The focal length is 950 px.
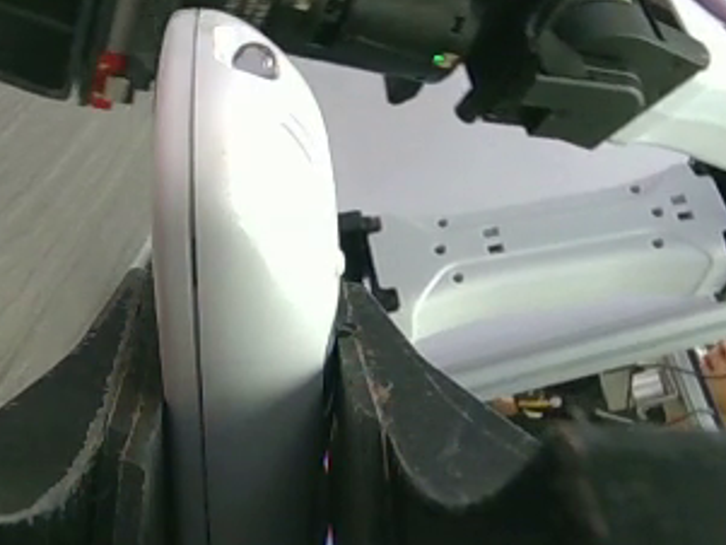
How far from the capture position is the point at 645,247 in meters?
0.511

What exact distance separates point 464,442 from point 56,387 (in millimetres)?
42

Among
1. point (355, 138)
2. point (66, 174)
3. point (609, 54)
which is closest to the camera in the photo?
point (609, 54)

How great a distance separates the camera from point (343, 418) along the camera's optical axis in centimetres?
10.2

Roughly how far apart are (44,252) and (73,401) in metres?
0.407

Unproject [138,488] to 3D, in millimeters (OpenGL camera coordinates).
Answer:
(-20, -19, -85)

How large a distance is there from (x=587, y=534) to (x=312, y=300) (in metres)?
0.064

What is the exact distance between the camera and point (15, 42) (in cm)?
28.3

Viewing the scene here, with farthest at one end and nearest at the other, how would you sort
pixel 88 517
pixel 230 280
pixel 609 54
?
pixel 609 54
pixel 230 280
pixel 88 517

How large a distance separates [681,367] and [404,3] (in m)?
0.928

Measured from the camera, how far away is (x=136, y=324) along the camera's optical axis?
0.118 meters

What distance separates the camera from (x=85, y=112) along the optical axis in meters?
0.581

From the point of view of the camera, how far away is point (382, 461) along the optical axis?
0.079m

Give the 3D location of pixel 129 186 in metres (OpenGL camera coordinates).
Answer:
(-0.156, 0.057, -0.620)

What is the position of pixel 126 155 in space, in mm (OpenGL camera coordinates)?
(-161, 79, -630)

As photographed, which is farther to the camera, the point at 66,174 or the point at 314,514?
the point at 66,174

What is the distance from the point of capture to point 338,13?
0.301 metres

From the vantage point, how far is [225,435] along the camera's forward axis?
3.76 inches

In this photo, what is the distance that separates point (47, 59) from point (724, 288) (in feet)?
1.292

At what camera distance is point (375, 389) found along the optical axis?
0.321ft

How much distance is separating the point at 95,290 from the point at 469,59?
277mm

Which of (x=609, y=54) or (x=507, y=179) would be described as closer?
(x=609, y=54)

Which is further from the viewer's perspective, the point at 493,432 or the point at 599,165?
the point at 599,165
